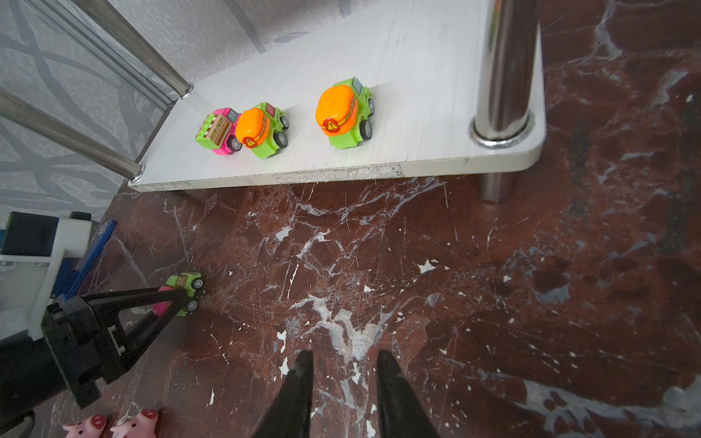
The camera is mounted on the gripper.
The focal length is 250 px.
Q1. Checking: how far is the spot at (457, 221) from the spot at (307, 379) in inches? Roughly is fine. Reply in plain English.
A1. It comes to 6 in.

Q2. Checking: how far is the spot at (440, 181) from the spot at (131, 179) in inches? Roughly is fine. Reply in plain English.
A2. It comes to 17 in.

Q3. Checking: how far is the spot at (604, 202) from the spot at (287, 119) in inches? Roughly is fine. Reply in plain English.
A3. It comes to 10 in.

